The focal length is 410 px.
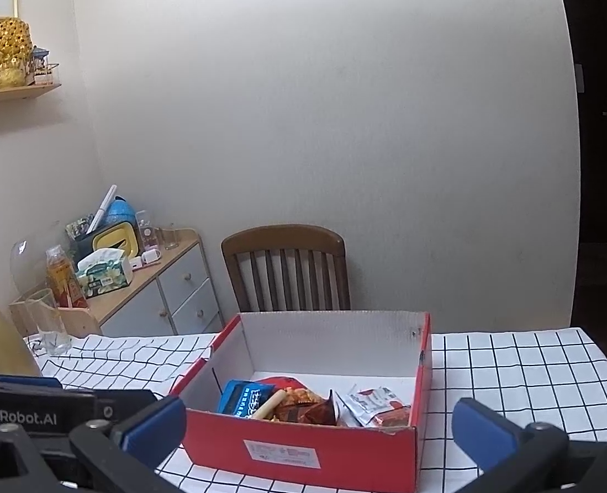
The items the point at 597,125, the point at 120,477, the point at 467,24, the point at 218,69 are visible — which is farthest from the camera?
the point at 597,125

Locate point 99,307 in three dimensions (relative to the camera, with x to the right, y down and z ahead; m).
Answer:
(-0.526, 0.142, 0.957)

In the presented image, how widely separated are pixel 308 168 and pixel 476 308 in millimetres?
726

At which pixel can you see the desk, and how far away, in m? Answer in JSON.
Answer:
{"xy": [523, 369], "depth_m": 0.507}

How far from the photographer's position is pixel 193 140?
1.315 meters

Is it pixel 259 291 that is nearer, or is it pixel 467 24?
pixel 467 24

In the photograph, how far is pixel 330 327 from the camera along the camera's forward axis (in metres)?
0.559

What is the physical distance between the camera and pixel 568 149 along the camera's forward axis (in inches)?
41.47

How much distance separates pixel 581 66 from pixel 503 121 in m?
1.926

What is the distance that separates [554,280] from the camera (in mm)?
1201

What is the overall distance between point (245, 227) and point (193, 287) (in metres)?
0.268

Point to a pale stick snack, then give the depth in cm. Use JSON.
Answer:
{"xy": [268, 407], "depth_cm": 45.3}

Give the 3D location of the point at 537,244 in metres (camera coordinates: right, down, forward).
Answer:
(0.751, -0.026, 1.179)

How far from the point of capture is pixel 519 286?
124.2 cm

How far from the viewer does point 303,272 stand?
135.4cm

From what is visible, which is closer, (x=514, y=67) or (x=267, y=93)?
(x=514, y=67)

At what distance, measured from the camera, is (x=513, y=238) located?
1.193 m

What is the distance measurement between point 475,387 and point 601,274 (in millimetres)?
2339

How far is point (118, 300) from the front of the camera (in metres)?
0.986
